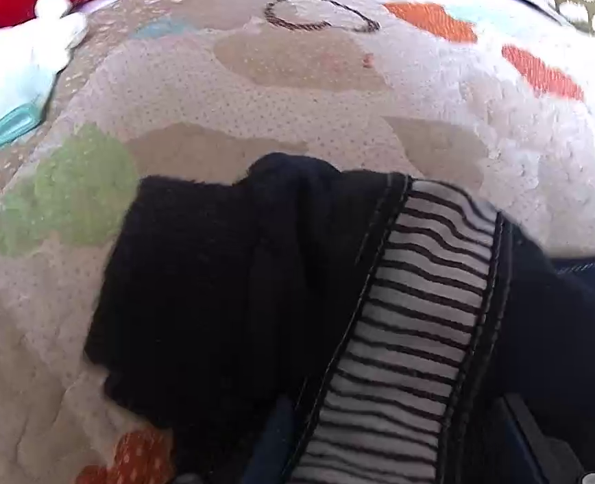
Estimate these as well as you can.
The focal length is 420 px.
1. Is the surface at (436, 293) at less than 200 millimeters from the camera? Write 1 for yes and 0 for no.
1
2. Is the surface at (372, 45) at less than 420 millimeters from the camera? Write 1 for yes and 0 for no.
1
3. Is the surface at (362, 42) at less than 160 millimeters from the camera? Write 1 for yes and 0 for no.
0
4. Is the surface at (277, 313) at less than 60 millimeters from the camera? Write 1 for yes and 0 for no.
0
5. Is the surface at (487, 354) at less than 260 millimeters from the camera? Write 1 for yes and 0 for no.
1
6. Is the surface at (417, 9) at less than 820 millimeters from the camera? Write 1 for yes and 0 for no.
1
